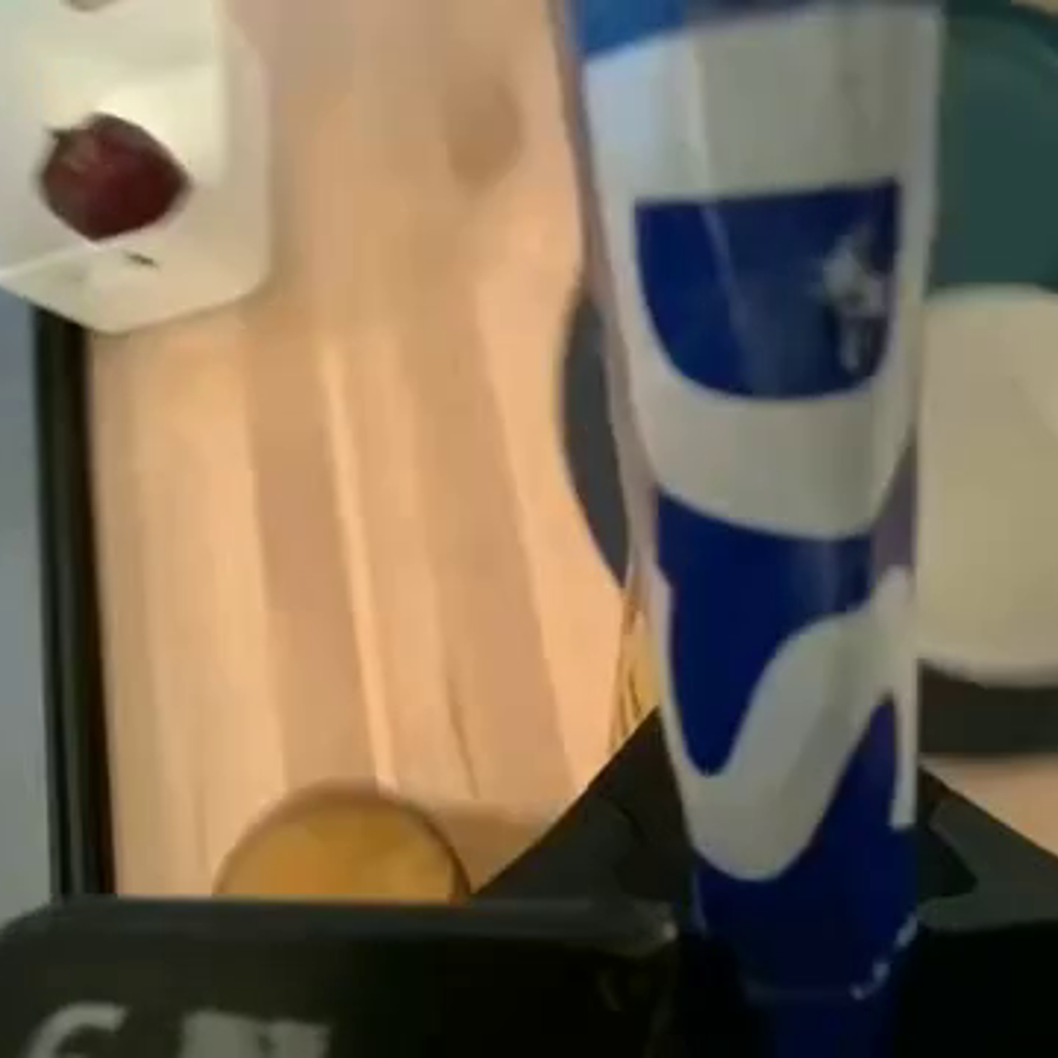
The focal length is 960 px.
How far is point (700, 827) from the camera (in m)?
0.063
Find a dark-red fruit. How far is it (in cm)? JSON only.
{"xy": [116, 180], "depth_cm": 48.7}
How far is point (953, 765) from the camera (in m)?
0.401
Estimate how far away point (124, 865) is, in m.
0.467
